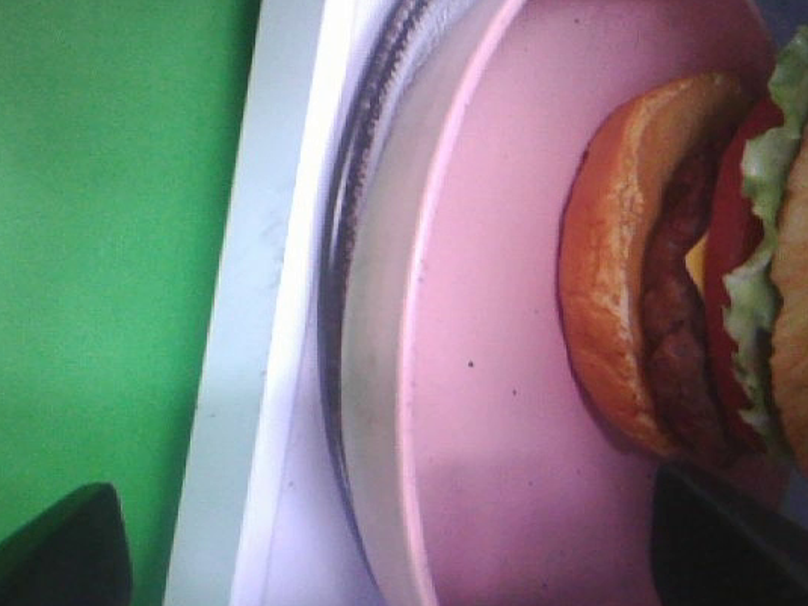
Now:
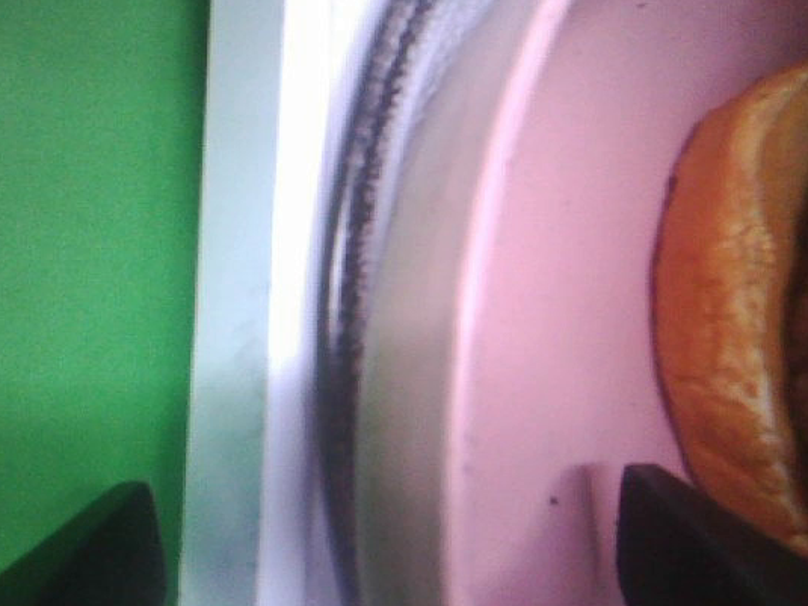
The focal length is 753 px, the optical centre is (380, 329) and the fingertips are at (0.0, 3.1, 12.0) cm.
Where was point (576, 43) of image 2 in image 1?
[526, 42]
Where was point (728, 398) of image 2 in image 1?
[600, 306]
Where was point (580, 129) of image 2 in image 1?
[519, 104]
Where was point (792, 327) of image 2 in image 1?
[647, 259]
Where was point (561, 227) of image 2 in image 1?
[496, 172]
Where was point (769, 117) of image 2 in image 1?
[654, 111]
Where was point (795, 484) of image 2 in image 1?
[640, 371]
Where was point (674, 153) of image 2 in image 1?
[589, 134]
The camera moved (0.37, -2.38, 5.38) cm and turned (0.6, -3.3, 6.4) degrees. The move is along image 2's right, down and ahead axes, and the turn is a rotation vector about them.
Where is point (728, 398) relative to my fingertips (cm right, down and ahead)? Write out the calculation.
Same point in image 1: (600, 306)
Lens distortion: small
With the camera's turn undone = (600, 306) rotated by (-0.6, 3.3, -6.4) degrees = (644, 286)
Parallax in y = 286 - 398 = -112 px
Pixels from centre = 286 - 329 = -43 px
Depth = (focal length * move down - pixels from centre * move ahead) / parallax = (753 * (-2.38) - (-43) * 5.38) / (-112) = (-1792.14 - (-231.34)) / (-112) = -1560.8 / (-112) = 13.9 cm
Right of the camera = (x - centre x) * depth / focal length = (728 - 380) * 13.9 / 753 = 6.4 cm
Down from the camera = (y - centre y) * depth / focal length = (398 - 329) * 13.9 / 753 = 1.3 cm
Offset = (right, down, depth) - fingertips = (6.4, 1.3, 13.9) - (0.0, 3.1, 12.0) = (6.4, -1.8, 1.9) cm
Between the fingers? no
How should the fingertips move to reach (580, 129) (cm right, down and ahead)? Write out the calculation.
Same point in image 1: (519, 104)
Lens distortion: small
With the camera's turn undone = (519, 104) rotated by (-0.6, 3.3, -6.4) degrees = (538, 93)
Parallax in x = 538 - 580 = -42 px
Pixels from centre = 538 - 380 = 158 px
Depth = (focal length * move right - pixels from centre * move ahead) / parallax = (753 * 0.37 - 158 * 5.38) / (-42) = (278.61 - 850.04) / (-42) = -571.43 / (-42) = 13.6 cm
Right of the camera = (x - centre x) * depth / focal length = (580 - 380) * 13.6 / 753 = 3.6 cm
Down from the camera = (y - centre y) * depth / focal length = (129 - 329) * 13.6 / 753 = -3.6 cm
Offset = (right, down, depth) - fingertips = (3.6, -3.6, 13.6) - (0.0, 3.1, 12.0) = (3.6, -6.7, 1.6) cm
Between the fingers? no
